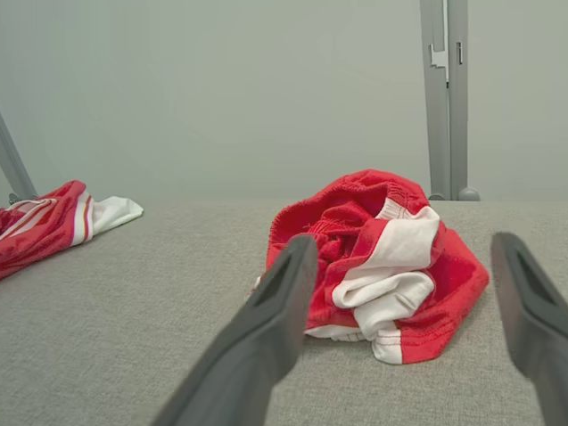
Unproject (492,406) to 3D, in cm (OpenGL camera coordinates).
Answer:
(11.4, -10.9, -22.6)

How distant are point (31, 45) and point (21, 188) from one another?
15.14 inches

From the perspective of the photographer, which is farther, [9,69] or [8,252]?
[9,69]

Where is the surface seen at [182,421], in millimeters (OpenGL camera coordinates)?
(-14, -30, -67)

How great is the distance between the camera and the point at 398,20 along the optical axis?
700 mm

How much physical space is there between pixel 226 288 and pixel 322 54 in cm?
53.2

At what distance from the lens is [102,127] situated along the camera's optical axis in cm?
106.7

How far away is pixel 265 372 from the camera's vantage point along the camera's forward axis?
3.20 inches

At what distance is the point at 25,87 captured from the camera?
43.62 inches

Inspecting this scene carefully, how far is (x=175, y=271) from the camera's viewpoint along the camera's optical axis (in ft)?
1.430

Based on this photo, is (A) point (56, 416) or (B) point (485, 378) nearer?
(B) point (485, 378)

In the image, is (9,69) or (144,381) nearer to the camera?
(144,381)

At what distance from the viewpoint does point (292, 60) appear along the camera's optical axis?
81.0 centimetres

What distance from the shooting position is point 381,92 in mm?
763

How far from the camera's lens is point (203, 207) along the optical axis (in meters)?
0.587

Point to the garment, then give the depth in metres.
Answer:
(379, 276), 0.273 metres

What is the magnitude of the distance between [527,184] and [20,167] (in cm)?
118.0

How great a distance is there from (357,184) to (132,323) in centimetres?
20.6
